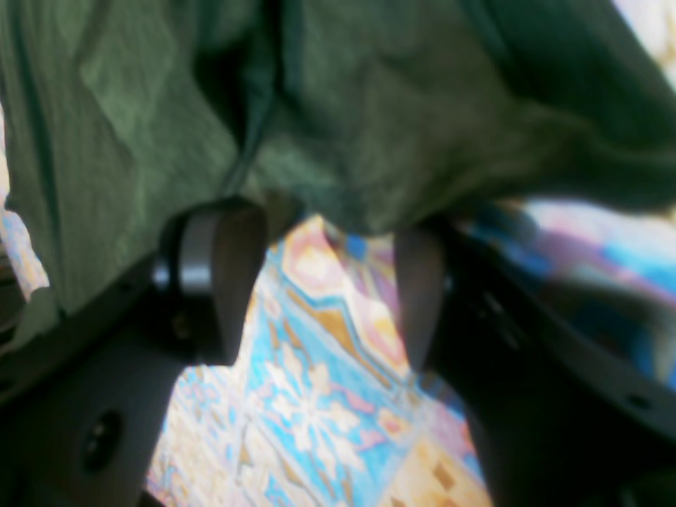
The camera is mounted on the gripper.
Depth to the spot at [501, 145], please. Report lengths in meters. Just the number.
0.079

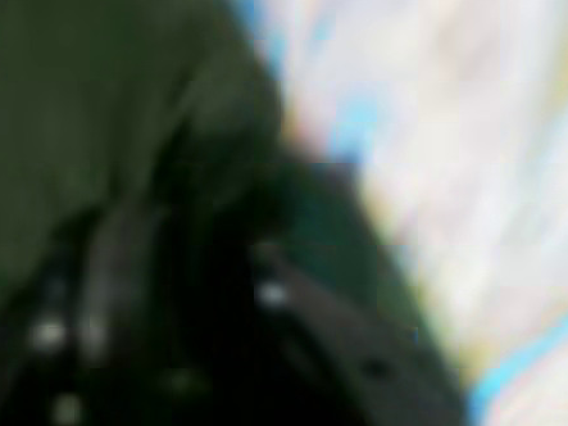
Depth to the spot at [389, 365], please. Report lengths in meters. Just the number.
0.084

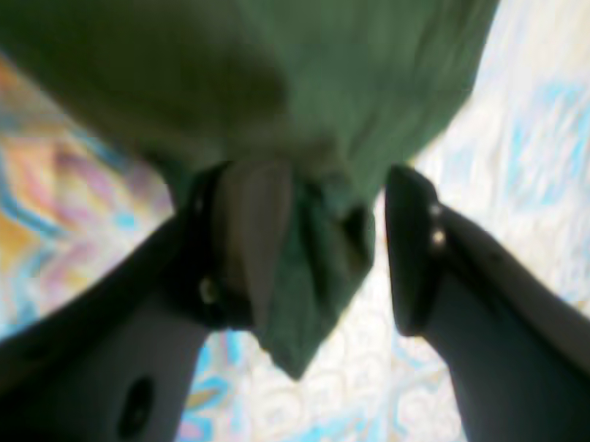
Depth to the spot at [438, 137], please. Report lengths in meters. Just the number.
0.213

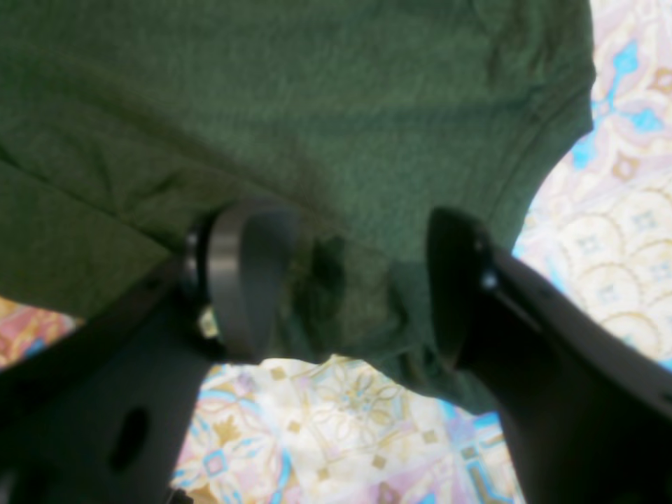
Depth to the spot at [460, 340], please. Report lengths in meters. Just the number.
0.092

